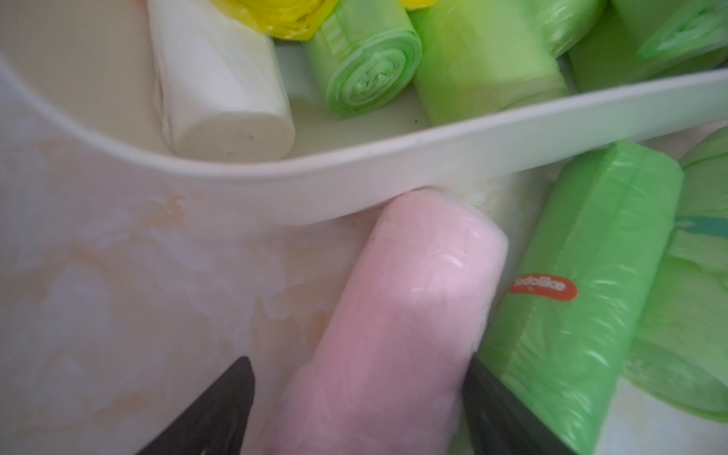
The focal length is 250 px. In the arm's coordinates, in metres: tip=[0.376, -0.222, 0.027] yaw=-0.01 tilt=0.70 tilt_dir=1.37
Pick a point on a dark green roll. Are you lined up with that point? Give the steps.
Dark green roll: pixel (583, 315)
Going straight down, the gripper lands at: (356, 370)
Error right in the image ~ 0.079 m
Error up in the image ~ 0.020 m
Image right, in the arm's axes = (cos(yaw), sin(yaw)) = (cos(-0.01), sin(-0.01)) = (1.000, -0.010)
Image up, in the arm's axes = (-sin(yaw), cos(yaw)) = (0.010, 1.000)
Move = error right * image right + error up * image up = 0.079 * (1.000, -0.010) + 0.020 * (0.010, 1.000) = (0.079, 0.019) m
New position = tip + move = (0.376, -0.222) + (0.079, 0.019) = (0.455, -0.203) m
Distance to move = sqrt(0.079**2 + 0.019**2) = 0.081 m
Lined up (within 0.02 m)? 0.081 >= 0.02, so no
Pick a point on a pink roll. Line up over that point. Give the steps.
Pink roll: pixel (393, 315)
Going straight down, the gripper lands at: (356, 370)
Error right in the image ~ 0.008 m
Error up in the image ~ 0.021 m
Image right, in the arm's axes = (cos(yaw), sin(yaw)) = (cos(-0.01), sin(-0.01)) = (1.000, -0.010)
Image up, in the arm's axes = (-sin(yaw), cos(yaw)) = (0.010, 1.000)
Move = error right * image right + error up * image up = 0.008 * (1.000, -0.010) + 0.021 * (0.010, 1.000) = (0.008, 0.021) m
New position = tip + move = (0.376, -0.222) + (0.008, 0.021) = (0.384, -0.201) m
Distance to move = sqrt(0.008**2 + 0.021**2) = 0.022 m
Lined up before the move (within 0.02 m)? 0.022 >= 0.02, so no
